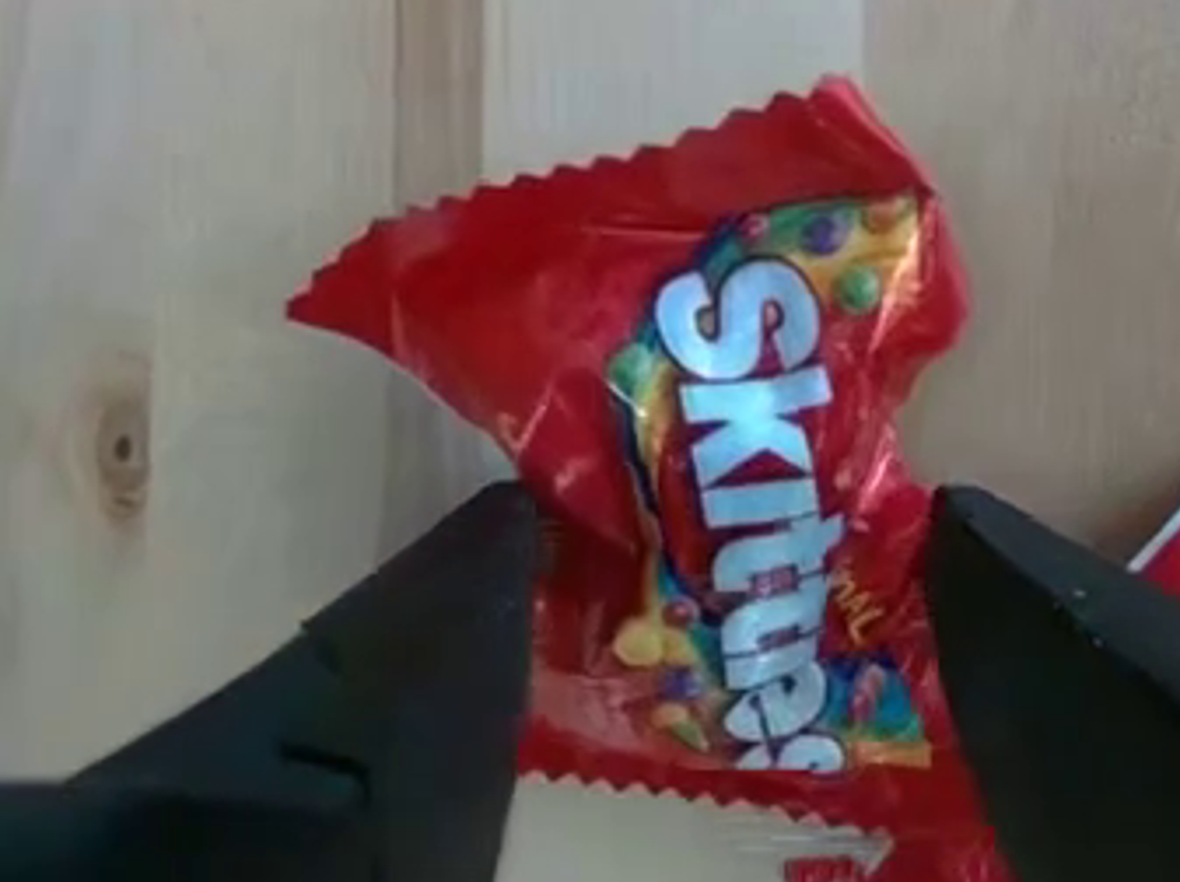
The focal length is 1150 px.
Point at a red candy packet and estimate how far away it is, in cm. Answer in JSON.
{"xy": [677, 309], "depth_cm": 10.0}
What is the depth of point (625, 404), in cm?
10.0
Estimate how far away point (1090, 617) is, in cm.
7.8
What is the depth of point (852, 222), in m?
0.099
